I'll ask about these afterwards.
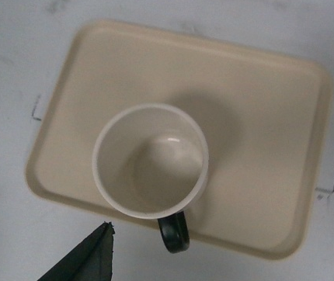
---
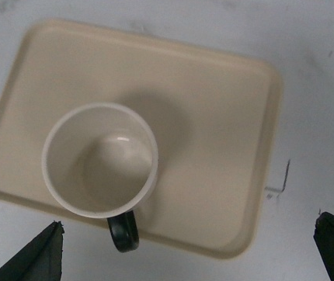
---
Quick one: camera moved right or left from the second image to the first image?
left
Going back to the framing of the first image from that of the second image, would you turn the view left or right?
left
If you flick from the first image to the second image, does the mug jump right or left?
left
